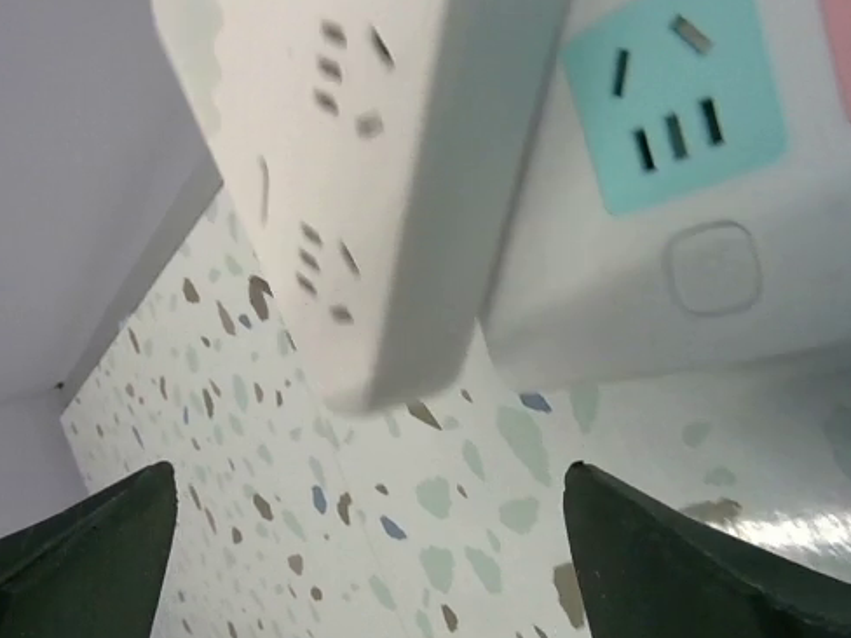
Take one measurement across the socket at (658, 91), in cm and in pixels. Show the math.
Real size ≈ 3.3 cm
Edge pixels: (578, 116), (767, 59)
Size in pixels = √((767 - 578)² + (116 - 59)²) = 197 px
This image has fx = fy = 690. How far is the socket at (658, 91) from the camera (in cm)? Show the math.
Distance from the camera = focal length · real size / size in pixels = 690 · 3.3 / 197 = 11.6 cm
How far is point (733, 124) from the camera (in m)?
0.108
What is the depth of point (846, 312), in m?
0.105
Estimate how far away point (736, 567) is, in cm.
8.8
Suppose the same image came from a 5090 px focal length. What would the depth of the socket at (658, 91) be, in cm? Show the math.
Distance from the camera = focal length · real size / size in pixels = 5090 · 3.3 / 197 = 85.3 cm
